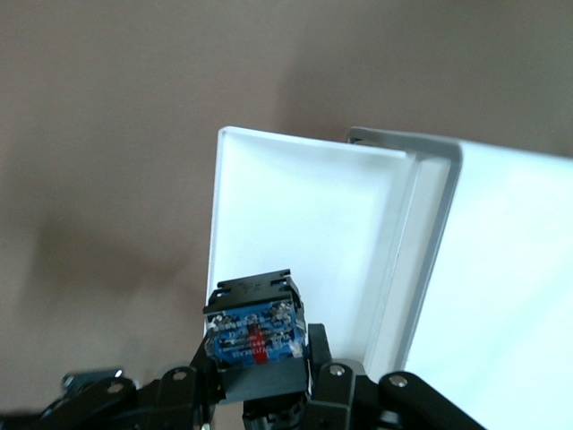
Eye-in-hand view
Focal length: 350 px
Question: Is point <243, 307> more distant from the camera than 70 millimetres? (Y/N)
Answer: Y

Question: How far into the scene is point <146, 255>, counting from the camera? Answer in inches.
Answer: around 19.6 inches

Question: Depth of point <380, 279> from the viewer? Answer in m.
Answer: around 0.373 metres

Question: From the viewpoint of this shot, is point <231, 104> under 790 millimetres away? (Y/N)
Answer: Y

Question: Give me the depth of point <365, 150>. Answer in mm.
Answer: around 327 millimetres

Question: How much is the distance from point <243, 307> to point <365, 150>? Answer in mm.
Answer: around 240 millimetres

